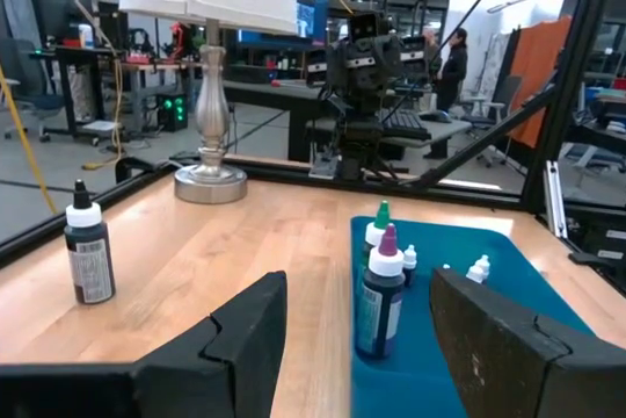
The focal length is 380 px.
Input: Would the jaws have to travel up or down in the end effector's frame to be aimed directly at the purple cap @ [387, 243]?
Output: Down.
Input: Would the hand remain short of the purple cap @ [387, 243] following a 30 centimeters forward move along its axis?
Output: No.
